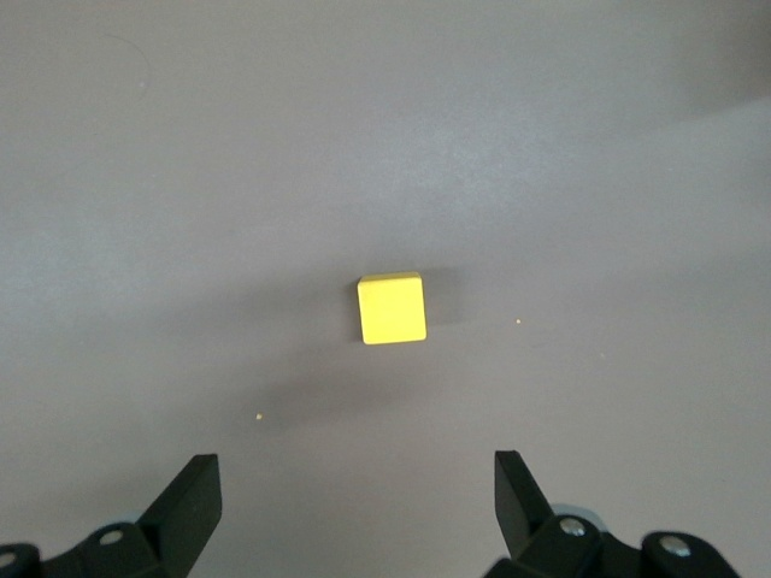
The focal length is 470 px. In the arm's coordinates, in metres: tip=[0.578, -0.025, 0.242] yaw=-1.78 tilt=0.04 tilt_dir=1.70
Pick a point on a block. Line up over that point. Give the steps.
Block: at (393, 308)
Going straight down, the gripper lands at: (380, 335)
Gap right in the picture ≈ 0.011 m
Gap up in the picture ≈ 0.022 m
Picture right, in the arm's axes = (cos(yaw), sin(yaw)) = (cos(-1.78), sin(-1.78)) = (-0.208, -0.978)
Picture up, in the arm's axes = (-sin(yaw), cos(yaw)) = (0.978, -0.208)
Move = gap right × picture right + gap up × picture up = 0.011 × (-0.208, -0.978) + 0.022 × (0.978, -0.208) = (0.019, -0.015) m
Target = tip + move = (0.578, -0.025) + (0.019, -0.015) = (0.597, -0.040) m
Length of the move = √(0.019² + (-0.015)²) = 0.024 m
Lined up before the move (within 0.02 m)? 0.024 ≥ 0.02, so no
